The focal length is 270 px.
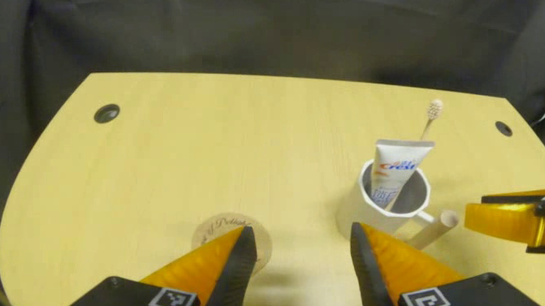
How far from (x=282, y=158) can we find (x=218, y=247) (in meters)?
0.250

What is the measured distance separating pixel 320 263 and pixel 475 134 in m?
0.445

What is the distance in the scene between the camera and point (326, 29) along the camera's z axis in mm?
560

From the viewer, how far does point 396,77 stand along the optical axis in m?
0.636

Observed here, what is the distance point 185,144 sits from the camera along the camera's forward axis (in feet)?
1.241

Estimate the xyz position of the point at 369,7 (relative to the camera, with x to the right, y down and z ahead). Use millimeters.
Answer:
(229, -395, 495)

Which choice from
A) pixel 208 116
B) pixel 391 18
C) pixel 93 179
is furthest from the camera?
pixel 391 18

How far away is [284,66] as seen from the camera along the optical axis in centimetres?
64.9

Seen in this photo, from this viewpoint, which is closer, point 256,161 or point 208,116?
point 256,161

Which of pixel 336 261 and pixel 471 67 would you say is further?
pixel 471 67

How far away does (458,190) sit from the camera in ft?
1.066

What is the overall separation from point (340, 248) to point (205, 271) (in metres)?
0.208

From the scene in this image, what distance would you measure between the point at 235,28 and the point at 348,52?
0.996ft

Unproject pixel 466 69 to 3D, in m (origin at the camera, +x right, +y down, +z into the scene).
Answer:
(0.577, -0.266, 0.569)

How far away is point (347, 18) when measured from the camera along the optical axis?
1.733 feet

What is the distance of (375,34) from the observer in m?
0.548

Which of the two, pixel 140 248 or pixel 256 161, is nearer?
pixel 140 248

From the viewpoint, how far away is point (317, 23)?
551 millimetres

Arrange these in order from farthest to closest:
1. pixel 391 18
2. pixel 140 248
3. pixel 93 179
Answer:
1. pixel 391 18
2. pixel 93 179
3. pixel 140 248

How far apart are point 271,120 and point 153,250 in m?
0.294

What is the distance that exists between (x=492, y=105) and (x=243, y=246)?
0.765 m

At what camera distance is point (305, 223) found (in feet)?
0.977

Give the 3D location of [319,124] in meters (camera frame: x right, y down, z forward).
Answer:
(0.080, -0.054, 0.431)
